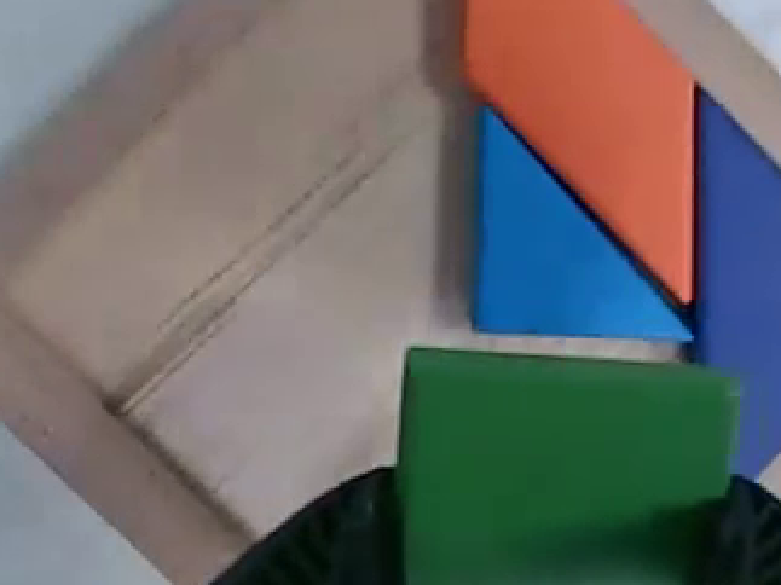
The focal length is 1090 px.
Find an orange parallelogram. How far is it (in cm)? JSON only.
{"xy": [576, 59], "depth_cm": 15.5}
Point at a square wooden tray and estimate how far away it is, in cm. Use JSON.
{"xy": [177, 54], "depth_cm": 15.5}
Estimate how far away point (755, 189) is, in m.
0.159
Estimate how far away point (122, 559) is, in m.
0.167
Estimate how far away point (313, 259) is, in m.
0.163
